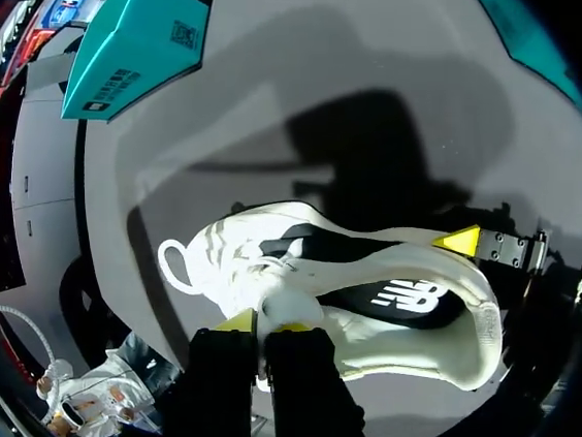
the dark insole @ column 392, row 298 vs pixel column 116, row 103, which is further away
pixel column 116, row 103

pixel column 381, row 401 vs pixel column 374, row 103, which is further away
pixel column 381, row 401

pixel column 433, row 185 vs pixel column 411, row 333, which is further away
pixel column 433, row 185

